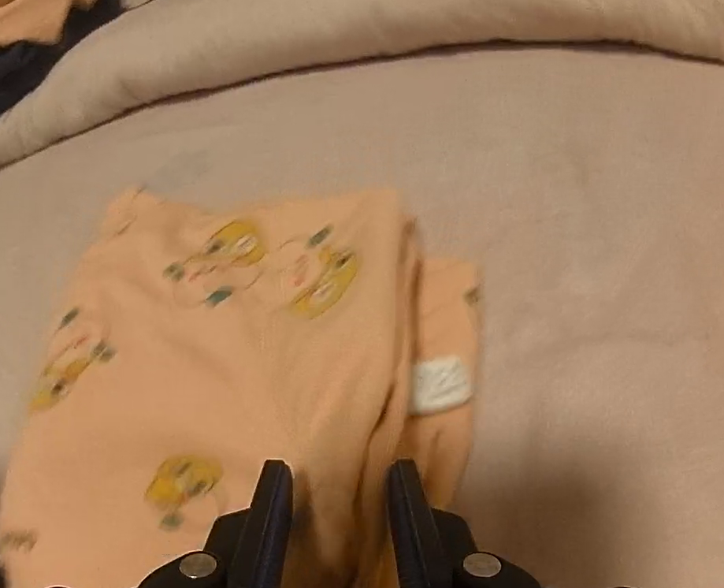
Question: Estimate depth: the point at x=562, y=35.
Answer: 29.2 cm

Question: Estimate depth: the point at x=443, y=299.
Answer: 17.6 cm

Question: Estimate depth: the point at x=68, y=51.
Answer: 40.5 cm

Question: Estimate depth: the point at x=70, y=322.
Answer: 17.5 cm

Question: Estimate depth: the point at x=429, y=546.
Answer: 7.9 cm

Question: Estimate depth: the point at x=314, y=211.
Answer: 19.3 cm

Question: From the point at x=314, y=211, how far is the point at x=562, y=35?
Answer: 24.2 cm

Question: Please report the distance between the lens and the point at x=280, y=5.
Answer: 31.5 cm

